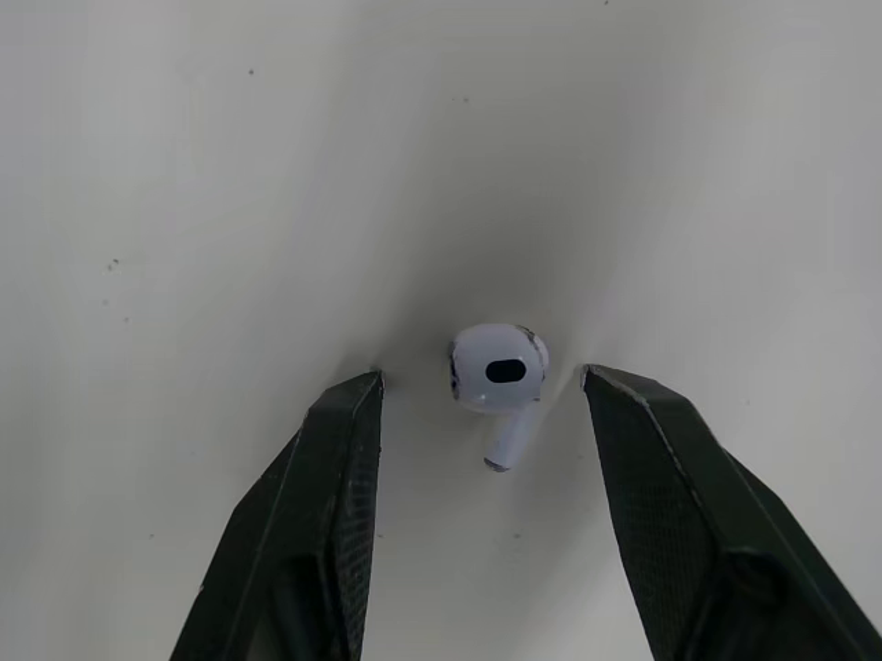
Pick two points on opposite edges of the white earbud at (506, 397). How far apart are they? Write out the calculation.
True span: about 1.5 cm
Opposite edges: (455, 397), (539, 397)
Span in pixels = 539 - 455 = 84 px
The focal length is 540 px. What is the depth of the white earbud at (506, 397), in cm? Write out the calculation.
Distance = focal length * true span / span in pixels = 540 * 1.5 / 84 = 9.6 cm
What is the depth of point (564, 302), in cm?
9.9
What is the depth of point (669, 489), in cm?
6.8
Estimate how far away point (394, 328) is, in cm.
9.8
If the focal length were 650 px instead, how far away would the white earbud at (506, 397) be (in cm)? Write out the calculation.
Distance = focal length * true span / span in pixels = 650 * 1.5 / 84 = 11.6 cm
